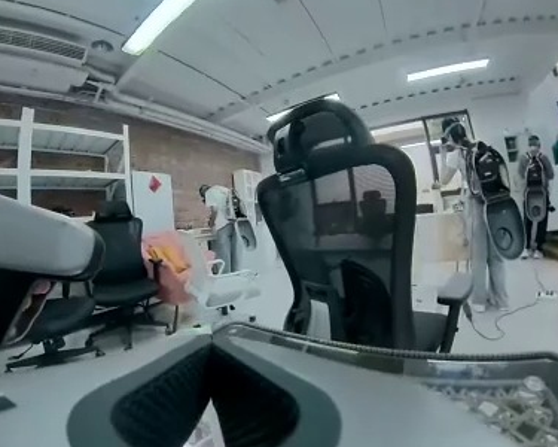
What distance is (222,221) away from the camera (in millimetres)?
2632

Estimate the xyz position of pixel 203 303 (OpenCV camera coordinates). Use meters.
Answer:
(-0.425, 0.473, 1.208)

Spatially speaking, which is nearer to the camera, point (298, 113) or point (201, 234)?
point (298, 113)

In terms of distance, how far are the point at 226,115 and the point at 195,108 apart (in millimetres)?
531

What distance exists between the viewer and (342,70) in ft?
8.688

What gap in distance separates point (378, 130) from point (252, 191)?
274.8 centimetres

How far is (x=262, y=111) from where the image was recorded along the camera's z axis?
3.721 m

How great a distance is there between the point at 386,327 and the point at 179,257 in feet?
5.797

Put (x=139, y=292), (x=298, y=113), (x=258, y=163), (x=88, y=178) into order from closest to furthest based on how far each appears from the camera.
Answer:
(x=298, y=113), (x=139, y=292), (x=88, y=178), (x=258, y=163)

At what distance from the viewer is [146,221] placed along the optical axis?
6.370 ft

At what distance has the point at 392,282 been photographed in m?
0.491

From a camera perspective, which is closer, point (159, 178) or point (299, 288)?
point (299, 288)

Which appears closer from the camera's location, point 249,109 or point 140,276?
point 140,276

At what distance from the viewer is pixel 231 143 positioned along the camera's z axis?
4157 millimetres

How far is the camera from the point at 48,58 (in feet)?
3.216

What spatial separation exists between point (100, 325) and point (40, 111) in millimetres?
2326

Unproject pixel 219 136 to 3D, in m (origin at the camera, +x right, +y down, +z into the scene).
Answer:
(-0.994, -1.553, 3.686)

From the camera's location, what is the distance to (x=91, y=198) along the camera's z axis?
181.8 centimetres

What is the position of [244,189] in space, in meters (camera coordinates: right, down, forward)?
(-0.619, -0.625, 4.097)

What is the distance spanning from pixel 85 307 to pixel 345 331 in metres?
1.284

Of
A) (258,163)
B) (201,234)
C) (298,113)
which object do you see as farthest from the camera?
(258,163)

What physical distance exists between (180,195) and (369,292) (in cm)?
303.0

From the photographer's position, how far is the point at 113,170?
1.939m
